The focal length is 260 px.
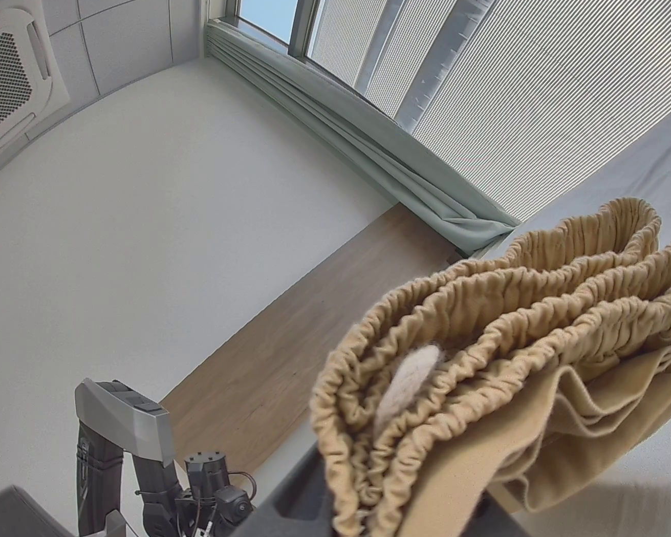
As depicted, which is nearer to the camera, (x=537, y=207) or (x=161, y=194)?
(x=537, y=207)

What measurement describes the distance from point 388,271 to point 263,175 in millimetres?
785

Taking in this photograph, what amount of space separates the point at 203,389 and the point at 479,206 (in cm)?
129.7

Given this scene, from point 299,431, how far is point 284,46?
2096 millimetres

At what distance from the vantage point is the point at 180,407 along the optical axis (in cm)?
78.4

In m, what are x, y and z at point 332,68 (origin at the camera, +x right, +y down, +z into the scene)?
(-0.052, -1.111, 1.291)

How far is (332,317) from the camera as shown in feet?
3.324

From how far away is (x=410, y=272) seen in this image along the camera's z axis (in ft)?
3.822

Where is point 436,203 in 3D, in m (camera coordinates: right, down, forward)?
(0.456, -0.300, 1.138)

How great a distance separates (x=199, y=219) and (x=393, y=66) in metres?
1.114

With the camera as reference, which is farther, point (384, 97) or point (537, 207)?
point (384, 97)

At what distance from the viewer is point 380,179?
1255 mm

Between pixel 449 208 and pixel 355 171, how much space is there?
558 millimetres

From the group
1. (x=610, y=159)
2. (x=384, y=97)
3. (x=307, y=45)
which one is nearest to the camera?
(x=610, y=159)

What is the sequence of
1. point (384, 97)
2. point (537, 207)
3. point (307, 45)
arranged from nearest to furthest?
1. point (537, 207)
2. point (384, 97)
3. point (307, 45)

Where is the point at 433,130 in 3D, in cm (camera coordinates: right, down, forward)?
(42.3, -62.8, 106.2)

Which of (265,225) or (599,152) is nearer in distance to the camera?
(599,152)

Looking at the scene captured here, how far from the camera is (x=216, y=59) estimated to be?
5.848 ft

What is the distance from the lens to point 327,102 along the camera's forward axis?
125.5 centimetres

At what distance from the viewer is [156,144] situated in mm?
1294

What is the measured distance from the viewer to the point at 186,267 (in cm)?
103.6

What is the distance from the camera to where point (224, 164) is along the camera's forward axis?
51.34 inches

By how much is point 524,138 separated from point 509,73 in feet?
0.832
